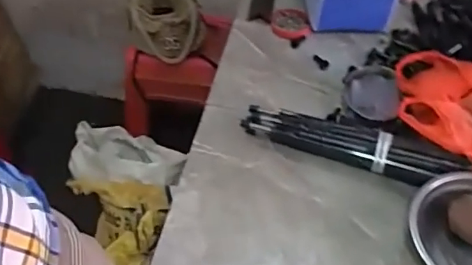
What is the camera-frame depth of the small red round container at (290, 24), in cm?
105.2
